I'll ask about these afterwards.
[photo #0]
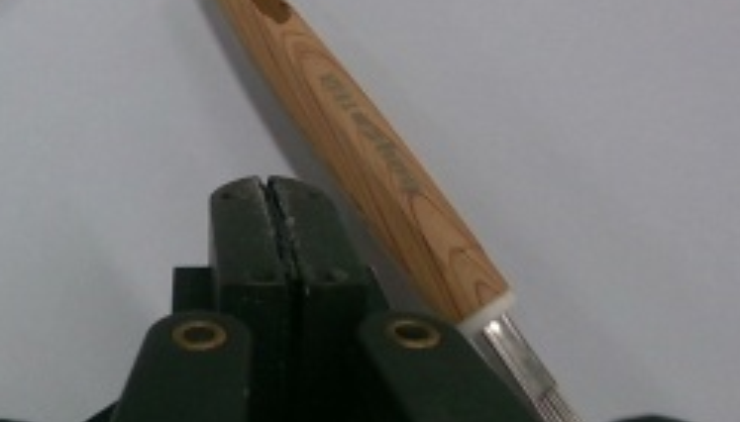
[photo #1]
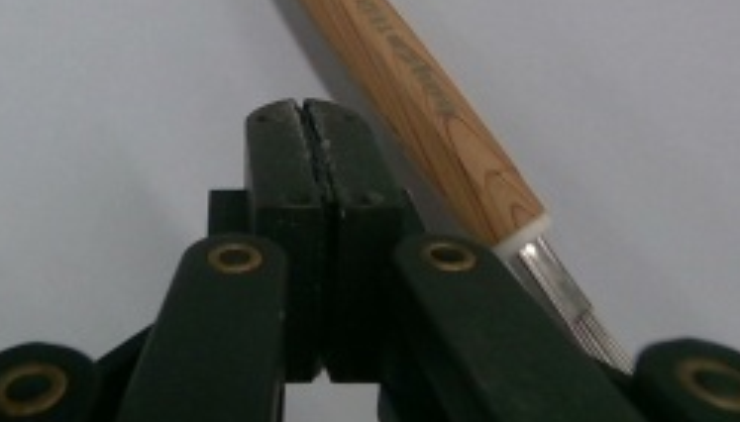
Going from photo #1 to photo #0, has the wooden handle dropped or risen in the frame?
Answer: Dropped
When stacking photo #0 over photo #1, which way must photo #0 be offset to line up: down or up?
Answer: Up
